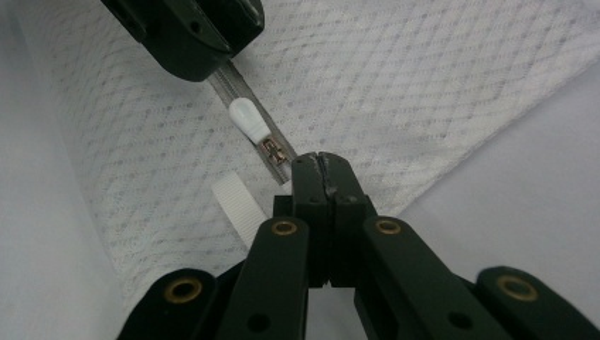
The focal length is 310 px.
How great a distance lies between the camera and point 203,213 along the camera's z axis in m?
0.116

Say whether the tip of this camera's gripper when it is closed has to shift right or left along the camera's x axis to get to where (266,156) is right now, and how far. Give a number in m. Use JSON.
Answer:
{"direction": "left", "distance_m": 0.021}

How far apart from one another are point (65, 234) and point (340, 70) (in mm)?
131

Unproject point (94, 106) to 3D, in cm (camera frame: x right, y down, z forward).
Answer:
(-9.3, -2.8, 13.9)

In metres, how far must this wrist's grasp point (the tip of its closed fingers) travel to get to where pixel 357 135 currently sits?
0.025

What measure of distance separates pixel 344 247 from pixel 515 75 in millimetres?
104

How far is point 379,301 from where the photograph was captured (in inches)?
2.46

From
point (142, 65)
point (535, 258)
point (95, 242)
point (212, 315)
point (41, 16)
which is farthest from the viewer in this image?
point (41, 16)

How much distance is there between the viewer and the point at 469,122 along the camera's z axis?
11.5 cm

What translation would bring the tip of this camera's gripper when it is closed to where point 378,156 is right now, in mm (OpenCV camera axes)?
(21, -11, 2)

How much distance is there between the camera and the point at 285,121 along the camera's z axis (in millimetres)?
126

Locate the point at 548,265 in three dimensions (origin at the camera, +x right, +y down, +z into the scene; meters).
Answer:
(0.077, 0.030, 0.095)

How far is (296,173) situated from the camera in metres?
0.085

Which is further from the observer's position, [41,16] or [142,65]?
[41,16]

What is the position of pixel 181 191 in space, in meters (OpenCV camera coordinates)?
(-0.046, 0.009, 0.121)

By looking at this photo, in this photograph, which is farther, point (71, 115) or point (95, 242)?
point (71, 115)

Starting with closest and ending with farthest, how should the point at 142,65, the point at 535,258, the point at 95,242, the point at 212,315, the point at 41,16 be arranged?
the point at 212,315 → the point at 535,258 → the point at 95,242 → the point at 142,65 → the point at 41,16

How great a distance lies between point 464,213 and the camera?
10.4 centimetres

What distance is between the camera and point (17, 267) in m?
0.120

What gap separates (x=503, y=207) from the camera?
0.103 metres

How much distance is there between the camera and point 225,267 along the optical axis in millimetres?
101

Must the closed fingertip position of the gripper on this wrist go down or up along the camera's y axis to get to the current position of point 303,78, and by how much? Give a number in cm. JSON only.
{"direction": "up", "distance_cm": 4.6}

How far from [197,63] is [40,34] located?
136 mm

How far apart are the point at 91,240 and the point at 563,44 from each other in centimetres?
20.2

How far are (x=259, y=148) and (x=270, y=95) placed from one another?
0.026 m

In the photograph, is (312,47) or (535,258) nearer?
(535,258)

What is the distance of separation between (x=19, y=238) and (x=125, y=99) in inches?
2.79
